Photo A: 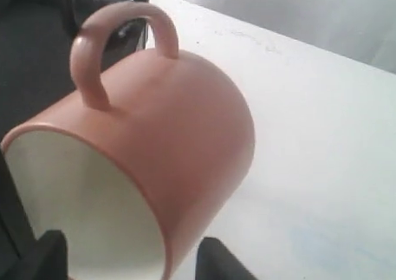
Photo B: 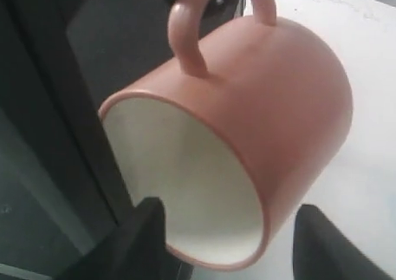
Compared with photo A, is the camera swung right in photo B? No
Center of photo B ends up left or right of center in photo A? Left
